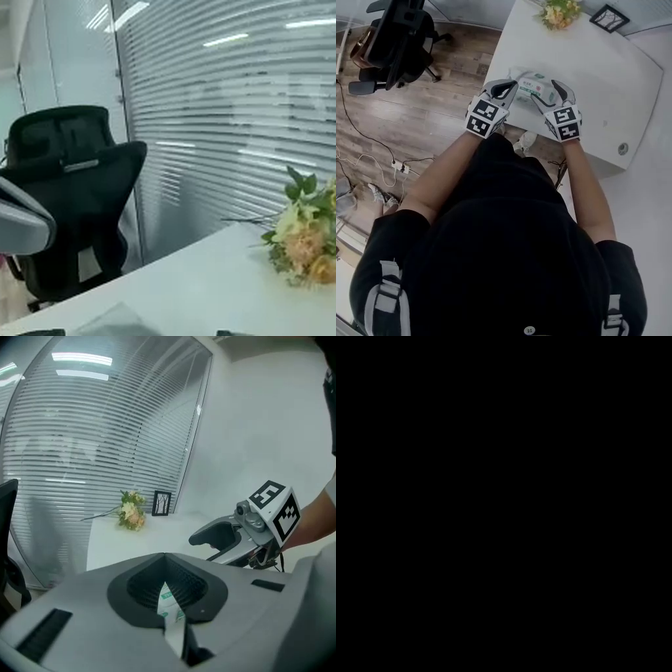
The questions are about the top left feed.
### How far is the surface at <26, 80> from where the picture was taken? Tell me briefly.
I'd estimate 301.8 cm.

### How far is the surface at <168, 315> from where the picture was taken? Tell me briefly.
I'd estimate 22.9 cm.

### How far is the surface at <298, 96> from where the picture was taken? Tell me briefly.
I'd estimate 42.7 cm.

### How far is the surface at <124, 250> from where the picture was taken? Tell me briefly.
I'd estimate 95.2 cm.

